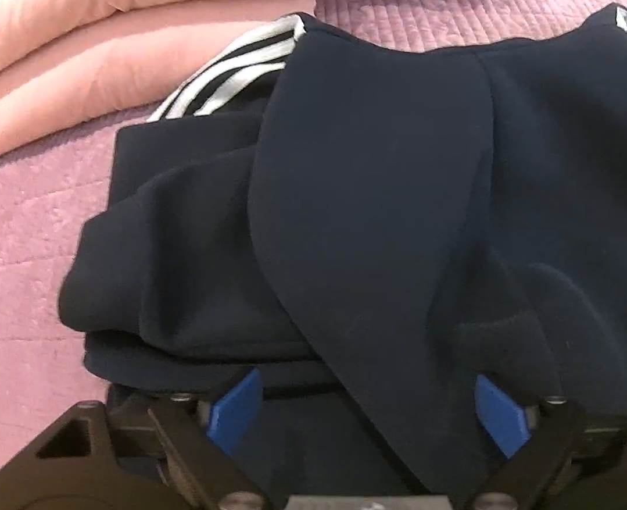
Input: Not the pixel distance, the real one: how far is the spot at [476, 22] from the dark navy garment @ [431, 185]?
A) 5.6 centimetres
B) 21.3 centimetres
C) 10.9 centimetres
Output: B
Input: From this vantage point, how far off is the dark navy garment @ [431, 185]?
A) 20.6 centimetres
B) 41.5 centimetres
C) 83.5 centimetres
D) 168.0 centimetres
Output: A
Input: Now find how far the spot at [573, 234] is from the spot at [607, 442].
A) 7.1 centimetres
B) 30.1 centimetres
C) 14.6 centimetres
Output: C
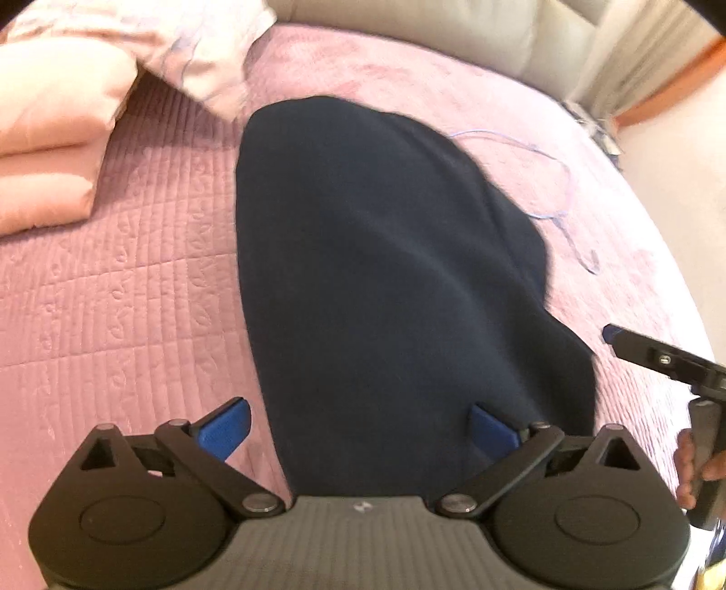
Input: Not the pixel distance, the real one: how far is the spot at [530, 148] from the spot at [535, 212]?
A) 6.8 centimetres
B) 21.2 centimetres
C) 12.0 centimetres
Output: B
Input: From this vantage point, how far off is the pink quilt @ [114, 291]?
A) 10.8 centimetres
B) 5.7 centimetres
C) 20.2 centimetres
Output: C
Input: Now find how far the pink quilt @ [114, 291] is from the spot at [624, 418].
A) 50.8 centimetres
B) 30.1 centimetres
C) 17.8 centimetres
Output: A
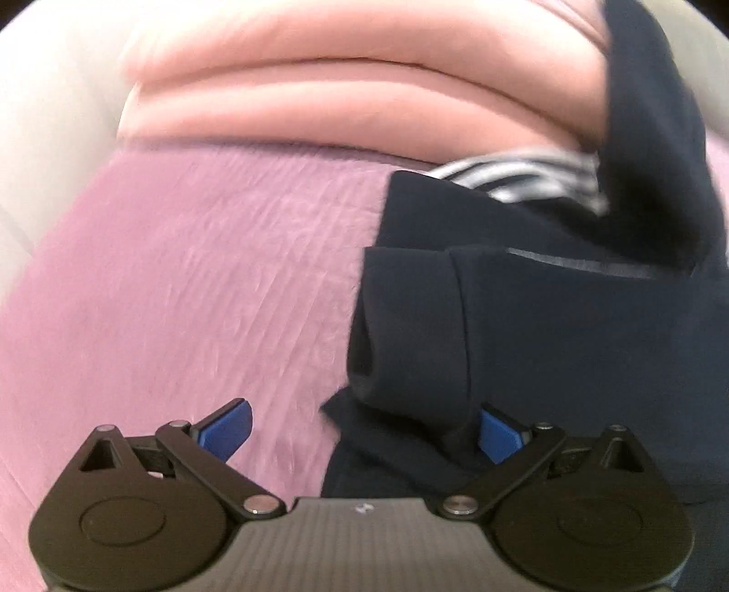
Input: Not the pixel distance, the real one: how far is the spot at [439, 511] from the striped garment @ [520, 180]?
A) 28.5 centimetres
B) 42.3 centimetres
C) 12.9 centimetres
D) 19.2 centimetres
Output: A
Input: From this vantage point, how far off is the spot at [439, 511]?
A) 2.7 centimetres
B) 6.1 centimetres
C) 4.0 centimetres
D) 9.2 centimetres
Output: B
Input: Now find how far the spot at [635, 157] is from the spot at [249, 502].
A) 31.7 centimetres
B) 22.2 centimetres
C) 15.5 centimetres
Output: A
